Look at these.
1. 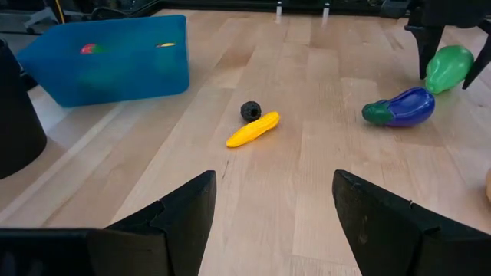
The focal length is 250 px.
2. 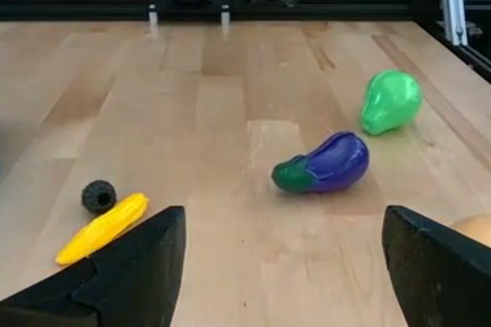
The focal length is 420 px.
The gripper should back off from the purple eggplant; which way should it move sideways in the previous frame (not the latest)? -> Left.
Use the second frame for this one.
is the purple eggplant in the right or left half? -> Right.
